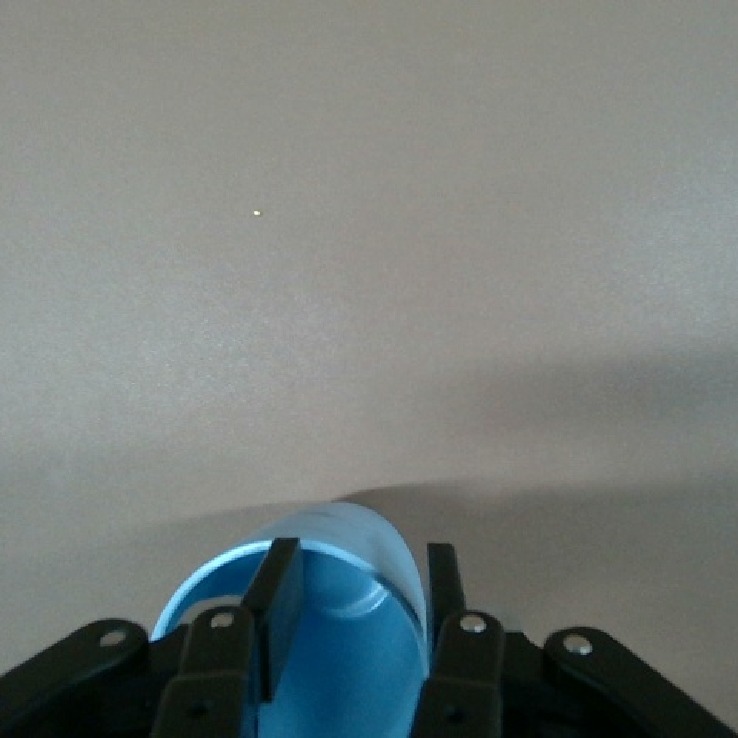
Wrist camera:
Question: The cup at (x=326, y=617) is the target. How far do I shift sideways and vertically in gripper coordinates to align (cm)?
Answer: left 2.2cm, then down 5.1cm

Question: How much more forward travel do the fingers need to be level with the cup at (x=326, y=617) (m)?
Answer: 0.091m

